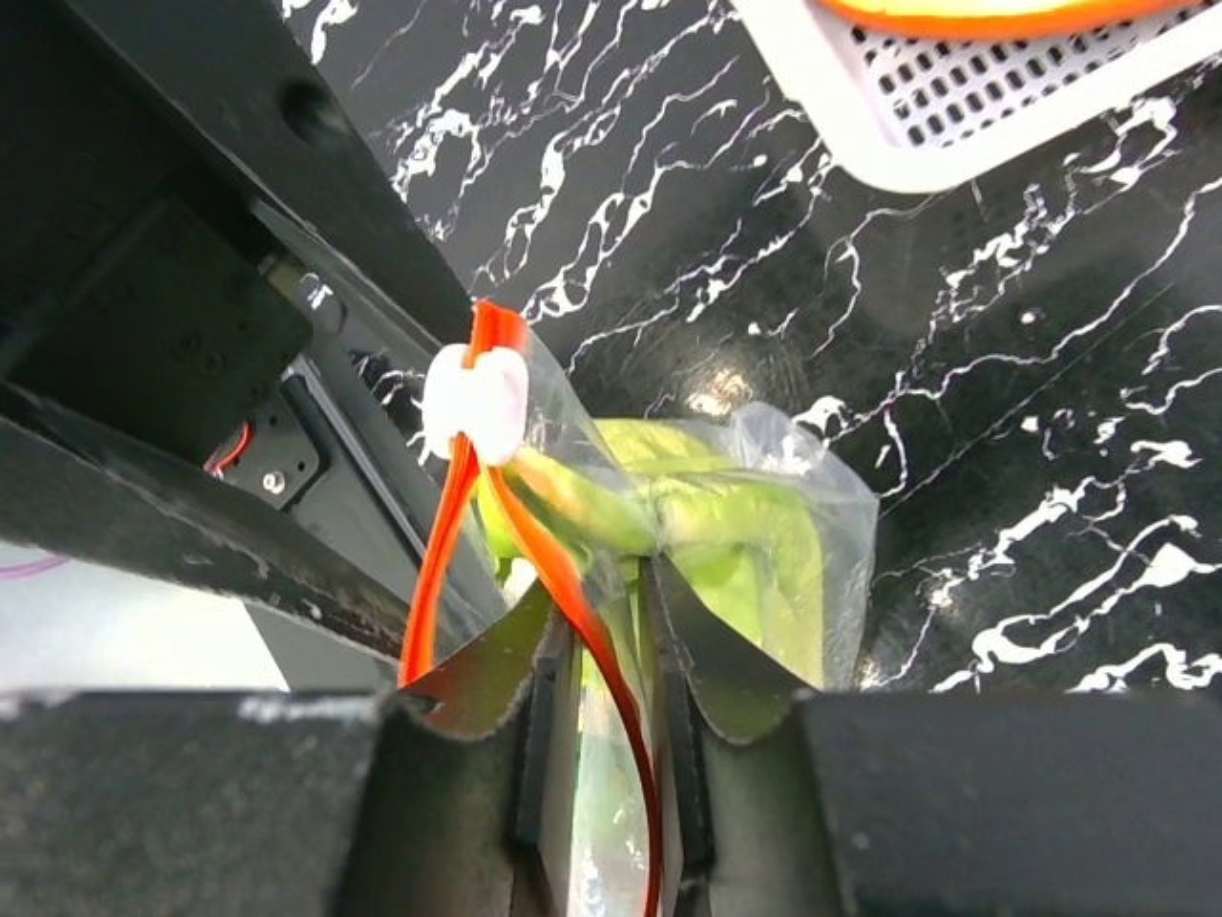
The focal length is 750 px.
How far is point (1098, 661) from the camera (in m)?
0.317
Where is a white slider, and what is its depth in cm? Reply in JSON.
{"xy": [478, 402], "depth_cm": 11.1}
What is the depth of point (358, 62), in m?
0.499
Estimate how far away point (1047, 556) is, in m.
0.328
